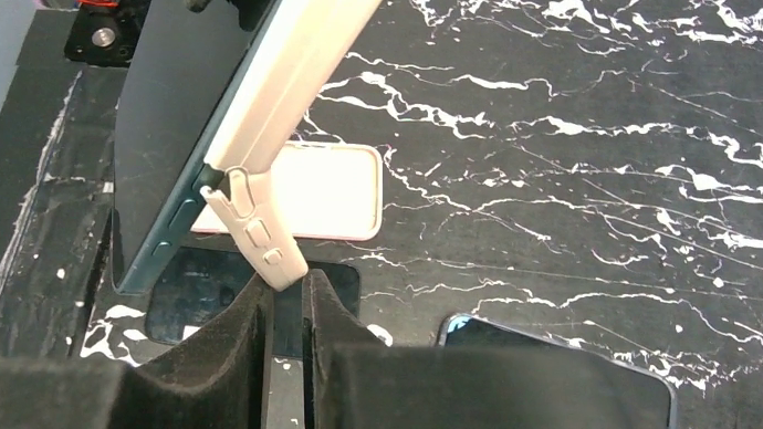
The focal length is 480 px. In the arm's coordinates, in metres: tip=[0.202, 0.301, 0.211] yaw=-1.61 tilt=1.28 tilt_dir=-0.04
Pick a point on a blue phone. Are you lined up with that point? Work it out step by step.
Blue phone: at (194, 52)
Spot straight below the gripper: (288, 280)
Gap right in the picture ≈ -0.013 m
Gap up in the picture ≈ 0.022 m
Picture right, in the arm's axes = (cos(yaw), sin(yaw)) = (cos(-1.61), sin(-1.61)) = (-0.039, -0.999)
Picture up, in the arm's axes = (-sin(yaw), cos(yaw)) = (0.999, -0.039)
Move = gap right × picture right + gap up × picture up = -0.013 × (-0.039, -0.999) + 0.022 × (0.999, -0.039) = (0.022, 0.012) m
Goal = tip + move = (0.202, 0.301) + (0.022, 0.012) = (0.224, 0.313) m
Length of the move = √(0.022² + 0.012²) = 0.025 m
Lined up (within 0.02 m)? 0.025 ≥ 0.02, so no
